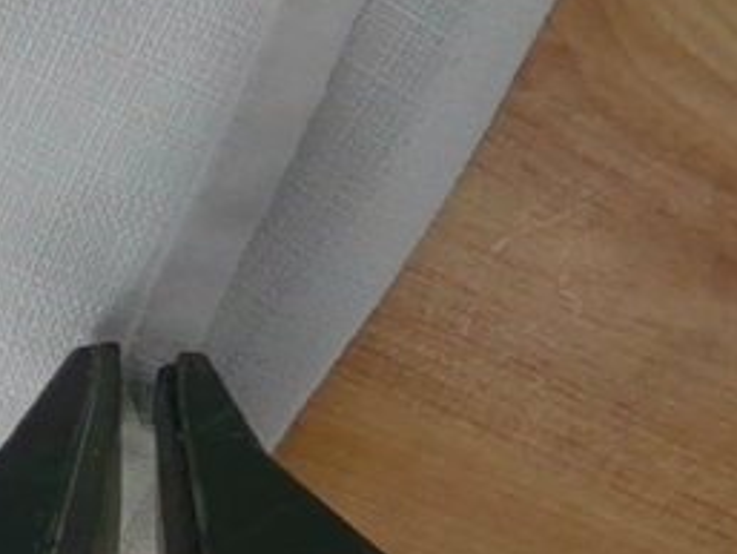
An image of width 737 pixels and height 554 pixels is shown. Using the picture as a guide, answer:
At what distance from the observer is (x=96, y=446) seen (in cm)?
10.8

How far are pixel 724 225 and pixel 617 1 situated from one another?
29mm

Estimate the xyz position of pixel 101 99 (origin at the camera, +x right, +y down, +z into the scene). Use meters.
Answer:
(-0.031, -0.020, 0.139)

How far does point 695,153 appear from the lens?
0.15 m

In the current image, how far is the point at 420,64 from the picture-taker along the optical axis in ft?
0.46

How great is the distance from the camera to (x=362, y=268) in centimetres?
14.8

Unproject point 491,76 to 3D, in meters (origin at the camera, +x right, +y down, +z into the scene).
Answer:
(0.013, -0.023, 0.142)

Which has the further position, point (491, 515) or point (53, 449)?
point (491, 515)

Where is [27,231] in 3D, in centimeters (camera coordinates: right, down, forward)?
(-4.1, -0.5, 14.2)

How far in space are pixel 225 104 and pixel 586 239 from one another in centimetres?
4.5

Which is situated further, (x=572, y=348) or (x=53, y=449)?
(x=572, y=348)

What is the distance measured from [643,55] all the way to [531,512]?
0.06m

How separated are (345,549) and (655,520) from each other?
0.08 m

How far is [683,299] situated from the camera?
153mm

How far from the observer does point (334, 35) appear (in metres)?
0.14

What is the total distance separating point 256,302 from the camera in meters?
0.15

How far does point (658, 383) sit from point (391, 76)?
0.05 m

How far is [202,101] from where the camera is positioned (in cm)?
14.0

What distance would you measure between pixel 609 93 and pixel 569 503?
5.1 cm

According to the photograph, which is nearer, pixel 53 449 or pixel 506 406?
pixel 53 449

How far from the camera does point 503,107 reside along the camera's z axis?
0.475 feet
